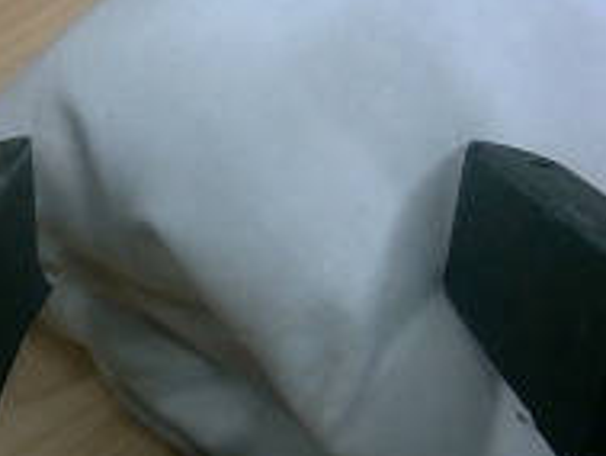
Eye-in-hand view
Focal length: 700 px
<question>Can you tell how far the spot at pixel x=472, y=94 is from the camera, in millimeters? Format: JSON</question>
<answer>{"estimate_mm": 106}</answer>
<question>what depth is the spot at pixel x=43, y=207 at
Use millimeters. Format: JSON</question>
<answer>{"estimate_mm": 98}</answer>
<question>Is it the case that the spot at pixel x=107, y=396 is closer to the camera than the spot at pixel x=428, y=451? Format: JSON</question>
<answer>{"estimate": false}</answer>
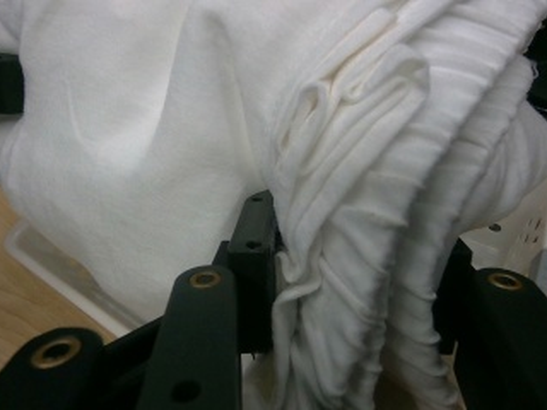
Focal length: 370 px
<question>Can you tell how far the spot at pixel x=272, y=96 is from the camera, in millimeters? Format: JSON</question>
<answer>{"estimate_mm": 85}</answer>
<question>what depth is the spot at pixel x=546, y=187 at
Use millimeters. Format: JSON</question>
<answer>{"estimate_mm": 206}</answer>
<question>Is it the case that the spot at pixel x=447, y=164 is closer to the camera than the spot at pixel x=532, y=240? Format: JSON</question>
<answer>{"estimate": true}</answer>
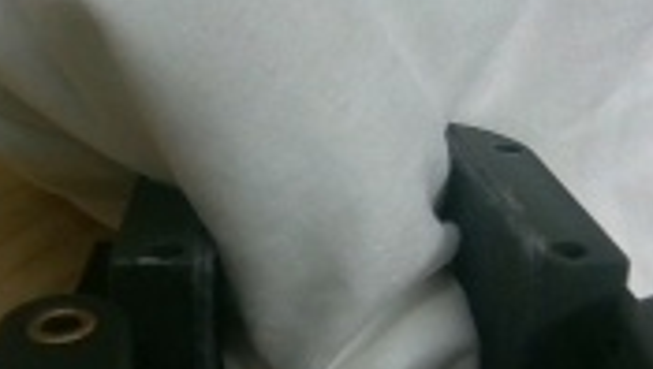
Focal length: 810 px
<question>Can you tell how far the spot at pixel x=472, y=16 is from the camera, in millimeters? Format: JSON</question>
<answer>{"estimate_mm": 93}</answer>
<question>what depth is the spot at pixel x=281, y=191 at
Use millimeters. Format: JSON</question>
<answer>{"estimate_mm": 77}</answer>
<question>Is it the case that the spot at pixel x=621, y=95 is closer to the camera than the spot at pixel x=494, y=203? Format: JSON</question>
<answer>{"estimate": false}</answer>
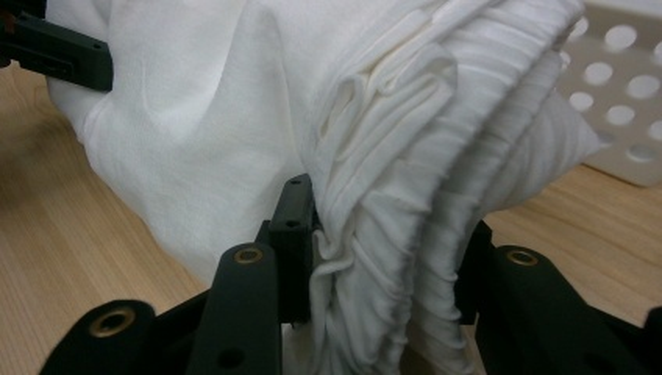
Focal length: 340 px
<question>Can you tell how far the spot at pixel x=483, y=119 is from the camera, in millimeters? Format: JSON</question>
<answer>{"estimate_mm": 62}</answer>
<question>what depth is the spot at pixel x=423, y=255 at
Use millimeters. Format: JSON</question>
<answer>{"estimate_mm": 72}</answer>
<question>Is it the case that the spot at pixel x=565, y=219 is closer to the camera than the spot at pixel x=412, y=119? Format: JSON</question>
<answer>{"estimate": false}</answer>
